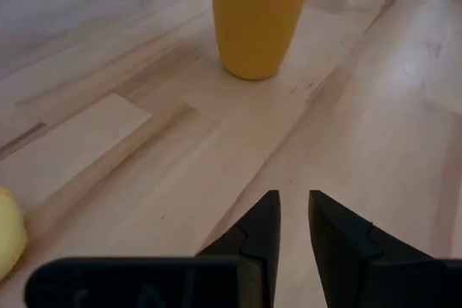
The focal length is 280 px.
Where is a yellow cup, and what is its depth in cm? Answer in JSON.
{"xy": [255, 22], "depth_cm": 20.6}
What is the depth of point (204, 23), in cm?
30.1
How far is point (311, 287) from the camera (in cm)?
16.0
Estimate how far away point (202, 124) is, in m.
0.22
